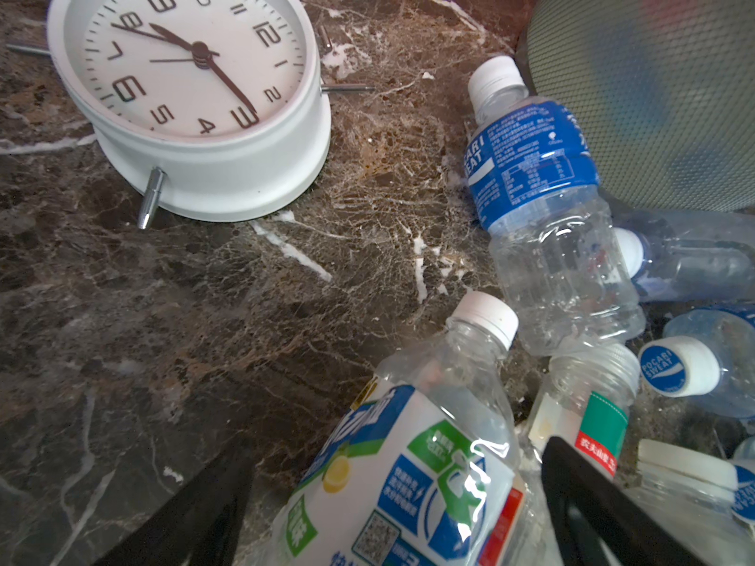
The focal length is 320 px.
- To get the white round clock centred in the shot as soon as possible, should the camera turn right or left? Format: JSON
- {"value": "left"}
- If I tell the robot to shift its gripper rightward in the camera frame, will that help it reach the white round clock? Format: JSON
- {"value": "no"}
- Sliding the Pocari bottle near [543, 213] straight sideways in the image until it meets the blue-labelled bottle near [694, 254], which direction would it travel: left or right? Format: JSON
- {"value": "right"}
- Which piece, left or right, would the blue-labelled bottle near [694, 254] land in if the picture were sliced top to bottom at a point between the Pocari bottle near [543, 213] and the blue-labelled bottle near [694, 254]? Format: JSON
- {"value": "right"}
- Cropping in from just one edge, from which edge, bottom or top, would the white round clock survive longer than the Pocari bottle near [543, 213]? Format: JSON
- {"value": "bottom"}
